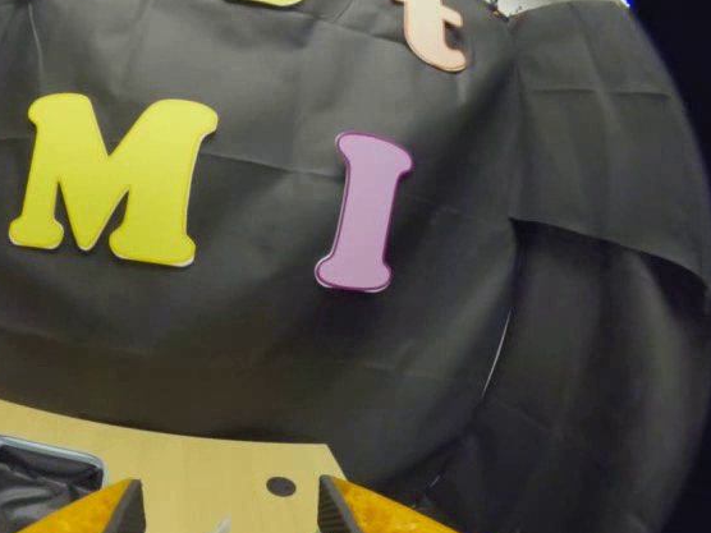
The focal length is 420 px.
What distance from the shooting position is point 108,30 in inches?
24.45

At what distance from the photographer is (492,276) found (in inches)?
40.39

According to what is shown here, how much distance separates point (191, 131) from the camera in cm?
70.8

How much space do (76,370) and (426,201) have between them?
835 millimetres

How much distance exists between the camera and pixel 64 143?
0.621 m

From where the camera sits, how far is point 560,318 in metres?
0.942

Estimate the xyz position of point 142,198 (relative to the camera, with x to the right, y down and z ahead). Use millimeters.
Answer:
(-373, -154, 688)

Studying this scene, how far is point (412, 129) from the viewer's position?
0.860 meters

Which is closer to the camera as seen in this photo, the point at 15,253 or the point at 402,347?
the point at 15,253

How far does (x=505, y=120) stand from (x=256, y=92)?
2.101ft

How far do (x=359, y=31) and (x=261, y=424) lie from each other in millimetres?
1009

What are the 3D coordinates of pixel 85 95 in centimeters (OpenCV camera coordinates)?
(-46.8, -40.4, 62.3)

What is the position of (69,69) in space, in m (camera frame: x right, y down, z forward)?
(-0.503, -0.482, 0.607)

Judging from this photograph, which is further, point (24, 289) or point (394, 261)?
point (394, 261)

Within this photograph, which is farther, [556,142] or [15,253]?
[556,142]

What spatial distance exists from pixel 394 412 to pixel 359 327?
26.5cm

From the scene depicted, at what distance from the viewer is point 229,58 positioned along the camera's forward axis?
28.52 inches

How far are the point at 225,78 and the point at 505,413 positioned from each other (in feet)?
3.509

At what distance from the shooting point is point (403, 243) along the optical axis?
35.37 inches

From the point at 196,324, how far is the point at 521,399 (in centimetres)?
80.4

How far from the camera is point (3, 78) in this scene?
0.576 metres
